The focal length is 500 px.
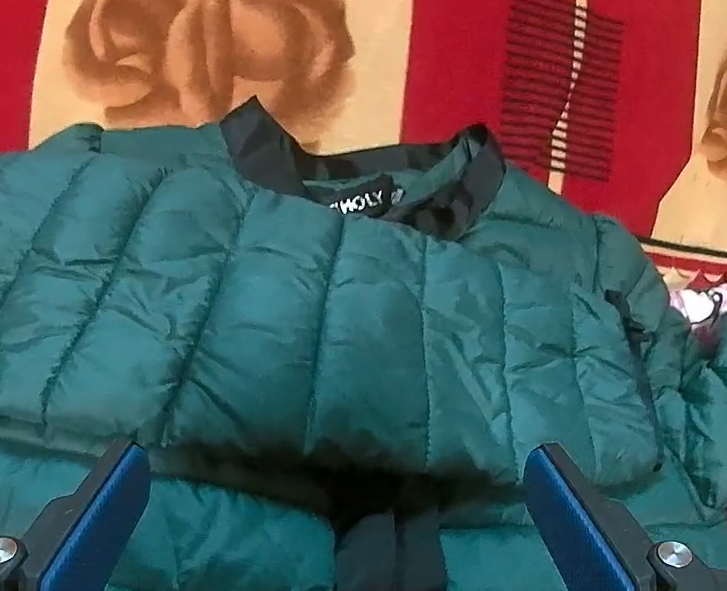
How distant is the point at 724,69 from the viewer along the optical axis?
34.0 cm

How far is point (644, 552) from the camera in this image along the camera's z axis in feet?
0.227

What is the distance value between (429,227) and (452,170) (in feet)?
0.156

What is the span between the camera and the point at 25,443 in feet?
0.494

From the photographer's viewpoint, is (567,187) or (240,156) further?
(567,187)

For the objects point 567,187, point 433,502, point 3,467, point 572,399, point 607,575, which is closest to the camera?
point 607,575

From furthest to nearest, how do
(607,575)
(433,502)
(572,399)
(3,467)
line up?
(572,399)
(433,502)
(3,467)
(607,575)

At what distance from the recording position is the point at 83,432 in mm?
156

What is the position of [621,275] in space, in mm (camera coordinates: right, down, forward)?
(176, -15, 311)

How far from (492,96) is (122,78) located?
0.821 ft

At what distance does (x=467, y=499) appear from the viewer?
0.191 meters

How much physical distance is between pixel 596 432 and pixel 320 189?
20.1 centimetres

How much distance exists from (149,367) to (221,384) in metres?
0.028

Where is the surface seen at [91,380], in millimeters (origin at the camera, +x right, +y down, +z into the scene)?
(-98, 30, 161)

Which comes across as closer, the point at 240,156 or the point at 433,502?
the point at 433,502

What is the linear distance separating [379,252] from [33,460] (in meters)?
0.185

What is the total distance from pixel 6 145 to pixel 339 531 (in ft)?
1.081

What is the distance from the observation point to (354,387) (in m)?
0.194

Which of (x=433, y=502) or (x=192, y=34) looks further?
(x=192, y=34)

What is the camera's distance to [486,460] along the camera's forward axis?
19.6 centimetres

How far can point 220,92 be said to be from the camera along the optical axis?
0.973 feet

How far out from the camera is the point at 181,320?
0.192 m

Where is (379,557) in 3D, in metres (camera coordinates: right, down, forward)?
(0.007, 0.092, 0.159)
